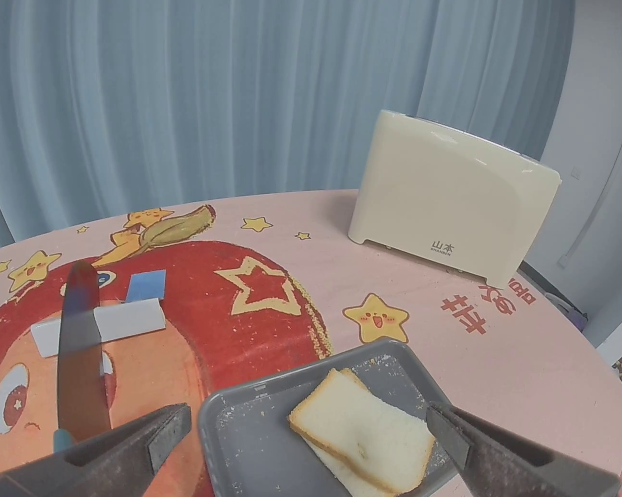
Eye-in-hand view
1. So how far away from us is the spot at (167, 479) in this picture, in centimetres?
9.0 cm
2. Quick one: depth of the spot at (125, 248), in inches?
10.4 in
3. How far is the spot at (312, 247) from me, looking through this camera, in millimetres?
306 mm
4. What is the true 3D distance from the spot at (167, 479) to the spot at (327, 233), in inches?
12.1 in
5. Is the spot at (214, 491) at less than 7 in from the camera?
yep
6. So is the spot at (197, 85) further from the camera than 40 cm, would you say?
yep
